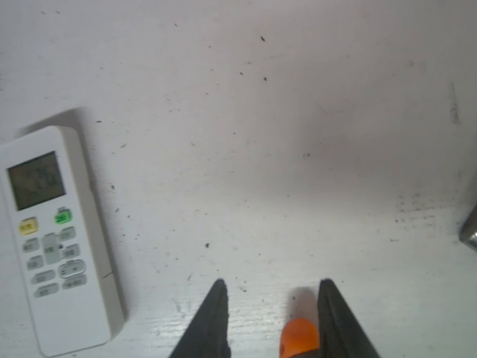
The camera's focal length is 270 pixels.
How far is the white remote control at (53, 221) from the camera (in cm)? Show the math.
Actual size ~ 12.8 cm
Edge pixels: (32, 133), (85, 347)
Size in the image = sqrt((85 - 32)**2 + (347 - 133)**2) = 220 px
Distance = focal length * actual size / size in the image = 270 * 12.8 / 220 = 15.7 cm
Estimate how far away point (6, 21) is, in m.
0.191
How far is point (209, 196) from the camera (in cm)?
16.5
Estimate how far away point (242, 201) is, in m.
0.162
